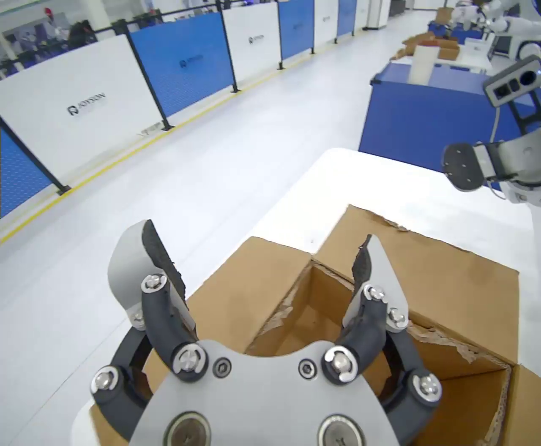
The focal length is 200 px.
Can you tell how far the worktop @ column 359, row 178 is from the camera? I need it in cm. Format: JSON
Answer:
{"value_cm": 62.2}
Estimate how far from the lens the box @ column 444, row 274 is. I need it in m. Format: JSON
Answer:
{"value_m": 0.246}
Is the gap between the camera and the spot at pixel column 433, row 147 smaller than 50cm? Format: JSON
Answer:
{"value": false}
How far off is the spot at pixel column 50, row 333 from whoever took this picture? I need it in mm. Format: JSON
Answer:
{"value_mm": 1065}
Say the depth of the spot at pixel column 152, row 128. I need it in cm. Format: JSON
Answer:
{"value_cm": 256.2}
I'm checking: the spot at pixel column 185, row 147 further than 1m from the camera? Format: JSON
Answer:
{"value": true}
